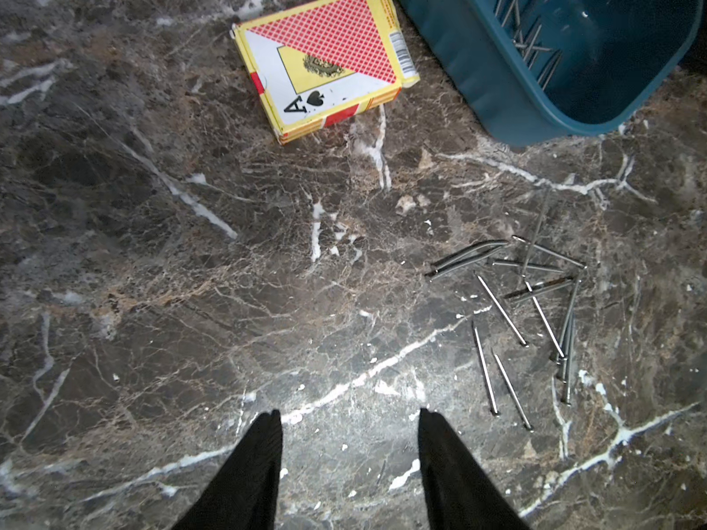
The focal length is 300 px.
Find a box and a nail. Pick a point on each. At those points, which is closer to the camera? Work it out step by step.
Box: pixel (324, 54), depth ≈ 19.1 cm
Nail: pixel (498, 306), depth ≈ 24.4 cm
Depths: 19.1 < 24.4
Closer to the camera: box
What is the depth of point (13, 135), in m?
0.170
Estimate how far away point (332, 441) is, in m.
0.215
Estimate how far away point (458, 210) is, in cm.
23.5
